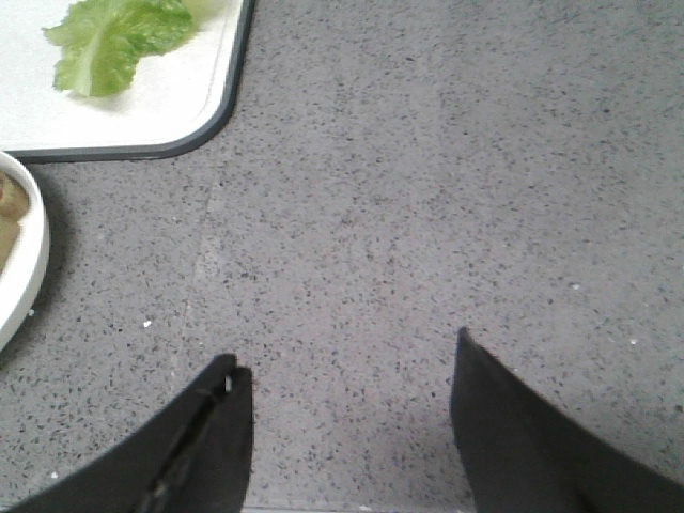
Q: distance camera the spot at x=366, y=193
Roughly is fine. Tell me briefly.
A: Around 303 millimeters.
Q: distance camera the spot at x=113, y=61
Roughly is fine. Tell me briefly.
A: Around 363 millimeters.
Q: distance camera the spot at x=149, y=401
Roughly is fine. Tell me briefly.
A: Around 257 millimeters.
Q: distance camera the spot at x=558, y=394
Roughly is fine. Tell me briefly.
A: Around 236 millimeters.
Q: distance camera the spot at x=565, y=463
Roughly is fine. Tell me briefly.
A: Around 70 millimeters.
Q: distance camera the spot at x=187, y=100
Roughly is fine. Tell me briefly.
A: Around 350 millimeters.
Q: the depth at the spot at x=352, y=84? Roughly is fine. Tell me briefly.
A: 349 millimeters or so.
